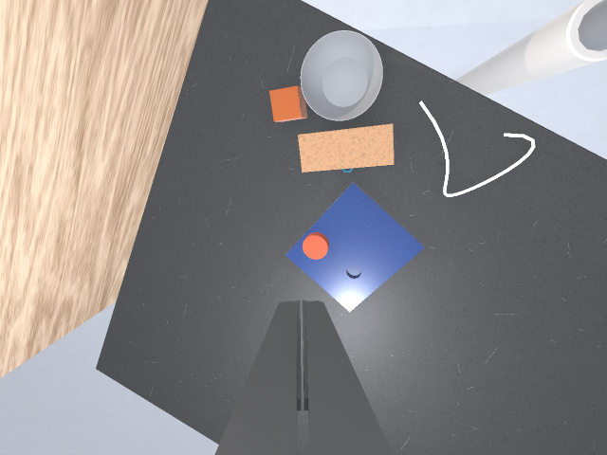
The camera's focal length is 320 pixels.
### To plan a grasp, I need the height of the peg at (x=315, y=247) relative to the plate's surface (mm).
19

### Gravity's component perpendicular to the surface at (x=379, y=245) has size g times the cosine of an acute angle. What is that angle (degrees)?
0

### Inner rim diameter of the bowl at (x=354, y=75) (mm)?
127

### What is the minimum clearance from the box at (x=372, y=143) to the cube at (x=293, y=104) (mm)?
34

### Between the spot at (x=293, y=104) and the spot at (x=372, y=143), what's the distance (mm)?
191

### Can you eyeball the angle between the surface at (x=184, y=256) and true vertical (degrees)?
90

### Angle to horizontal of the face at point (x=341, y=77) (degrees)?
0

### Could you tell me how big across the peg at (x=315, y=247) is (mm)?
51

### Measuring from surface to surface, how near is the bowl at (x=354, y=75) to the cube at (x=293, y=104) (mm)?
10

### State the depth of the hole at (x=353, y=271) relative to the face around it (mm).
15

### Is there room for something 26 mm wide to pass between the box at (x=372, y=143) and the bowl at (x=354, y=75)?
no

